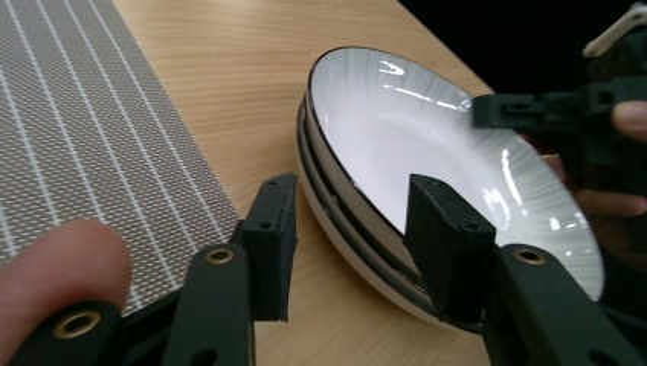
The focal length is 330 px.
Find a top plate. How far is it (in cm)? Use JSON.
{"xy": [391, 110], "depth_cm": 23.2}
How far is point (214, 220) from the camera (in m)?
0.145
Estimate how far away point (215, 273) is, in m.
0.063
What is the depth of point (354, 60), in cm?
20.7
